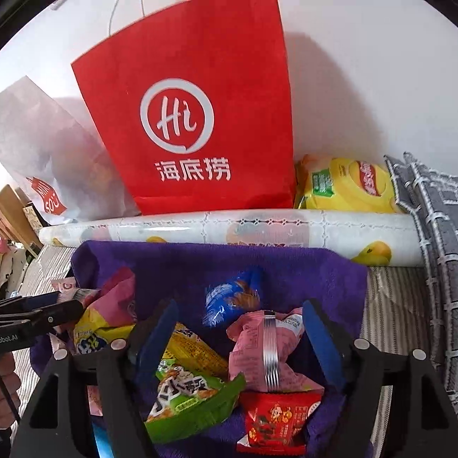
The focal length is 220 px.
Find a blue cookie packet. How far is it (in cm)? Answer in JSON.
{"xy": [232, 299], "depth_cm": 19.2}
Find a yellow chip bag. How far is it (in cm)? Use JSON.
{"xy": [345, 186], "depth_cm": 24.4}
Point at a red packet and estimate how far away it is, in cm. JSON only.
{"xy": [278, 422], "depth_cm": 10.8}
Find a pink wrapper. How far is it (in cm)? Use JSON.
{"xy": [268, 348], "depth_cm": 12.8}
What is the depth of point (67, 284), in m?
0.219
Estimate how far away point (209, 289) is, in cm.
22.2
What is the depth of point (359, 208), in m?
0.231
